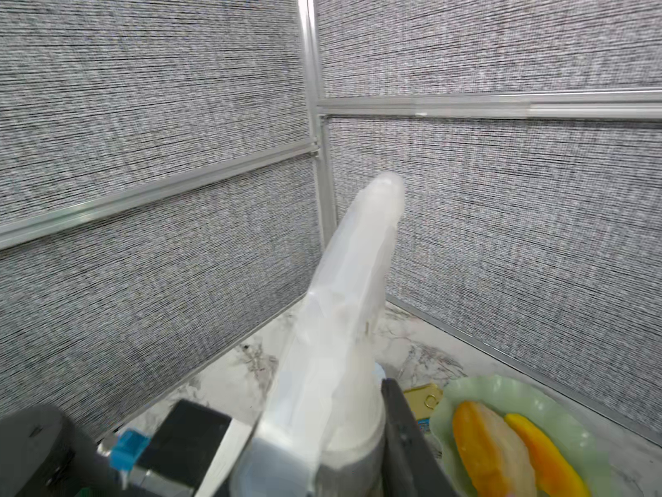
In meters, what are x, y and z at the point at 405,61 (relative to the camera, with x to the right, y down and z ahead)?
(0.144, -0.336, 0.525)

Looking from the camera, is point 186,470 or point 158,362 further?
point 158,362

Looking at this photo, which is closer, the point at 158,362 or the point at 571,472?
the point at 571,472

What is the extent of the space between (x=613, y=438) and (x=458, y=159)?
0.502 meters

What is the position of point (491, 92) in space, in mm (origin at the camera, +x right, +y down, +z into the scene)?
(256, -232, 432)

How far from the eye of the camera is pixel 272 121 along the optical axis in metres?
0.669

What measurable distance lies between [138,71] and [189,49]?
0.099m

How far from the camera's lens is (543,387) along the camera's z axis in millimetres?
536

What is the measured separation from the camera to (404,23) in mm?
499

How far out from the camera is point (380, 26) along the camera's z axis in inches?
21.00

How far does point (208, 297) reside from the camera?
683 millimetres

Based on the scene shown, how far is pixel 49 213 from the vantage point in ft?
1.449

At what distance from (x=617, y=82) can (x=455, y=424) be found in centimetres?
48.1

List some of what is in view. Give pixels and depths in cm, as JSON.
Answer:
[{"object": "green plate", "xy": [519, 396], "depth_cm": 47.8}]

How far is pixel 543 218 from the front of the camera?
45.4 cm

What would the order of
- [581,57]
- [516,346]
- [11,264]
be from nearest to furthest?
1. [581,57]
2. [11,264]
3. [516,346]

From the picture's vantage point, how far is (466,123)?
481mm

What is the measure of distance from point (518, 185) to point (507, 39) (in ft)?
0.674
